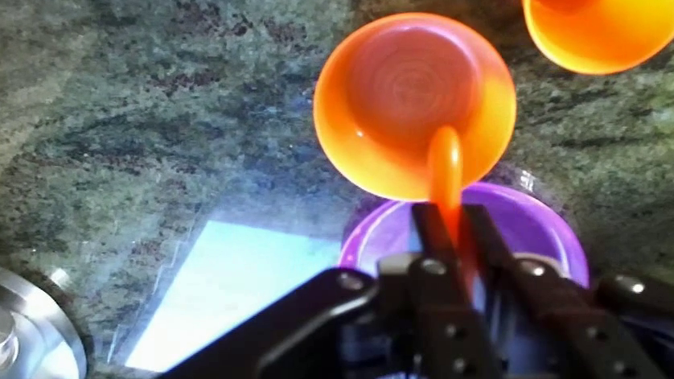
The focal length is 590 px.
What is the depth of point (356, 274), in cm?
12.3
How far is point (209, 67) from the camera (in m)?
0.40
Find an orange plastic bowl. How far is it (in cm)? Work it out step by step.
Position in the image: (415, 74)
Opposite edges: (317, 137), (509, 73)
Size in the image = sqrt((509 - 317)**2 + (137 - 73)**2) = 202 px
Actual size ~ 11.9 cm
Depth = focal length * actual size / size in the image = 590 * 11.9 / 202 = 34.8 cm
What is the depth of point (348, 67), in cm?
37.9
